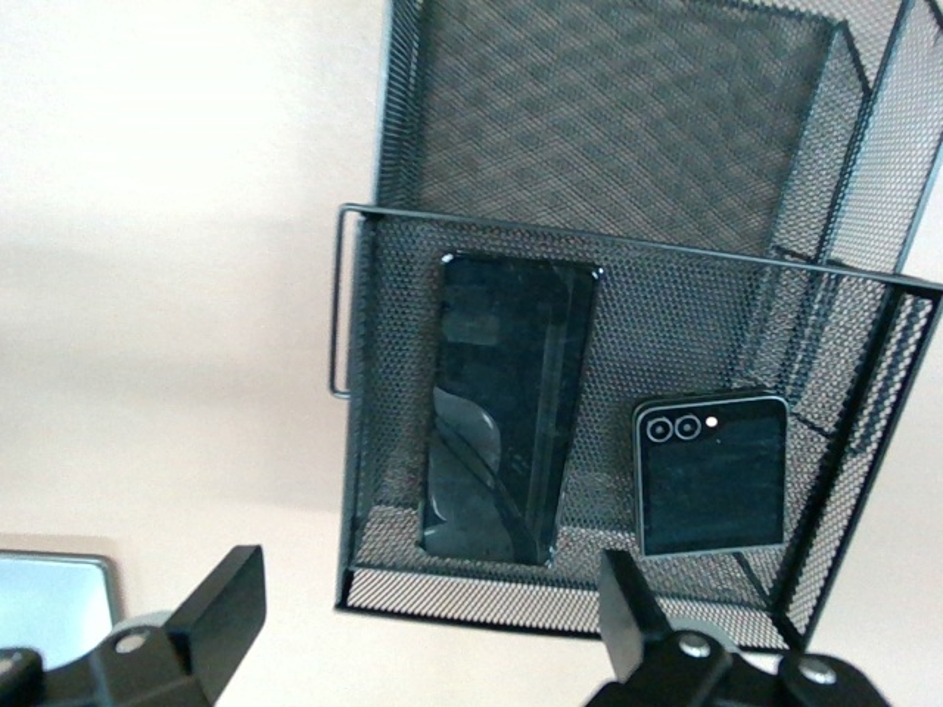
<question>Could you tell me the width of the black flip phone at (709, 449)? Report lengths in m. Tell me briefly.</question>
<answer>The width across the black flip phone at (709, 449) works out to 0.070 m.</answer>
